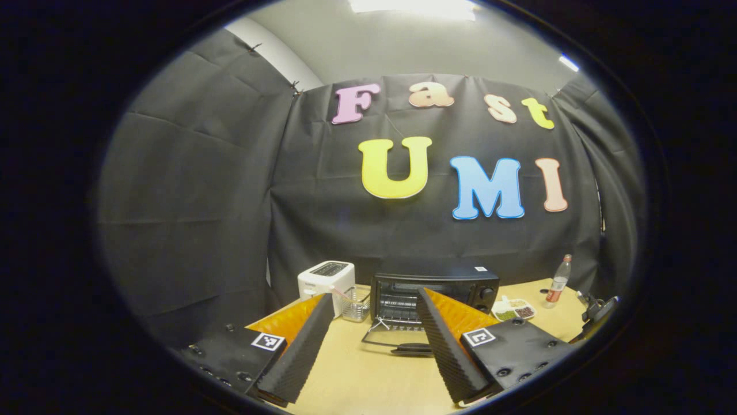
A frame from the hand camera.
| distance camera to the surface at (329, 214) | 879 millimetres. |
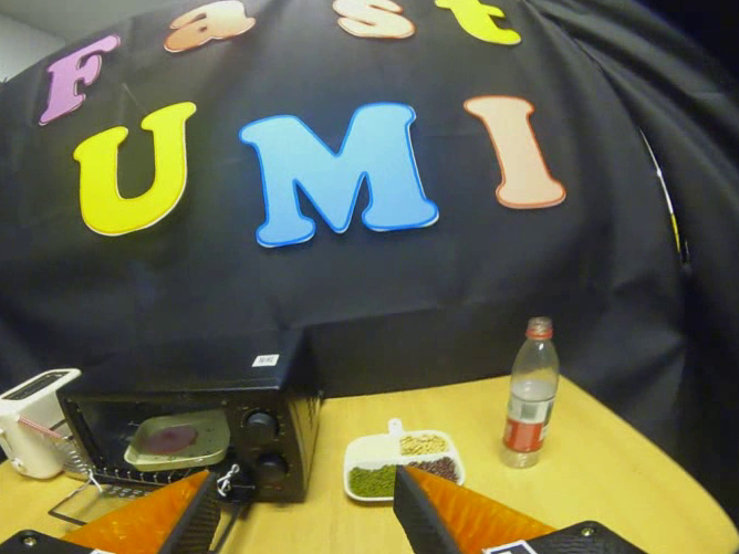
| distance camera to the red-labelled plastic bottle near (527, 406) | 375 millimetres. |
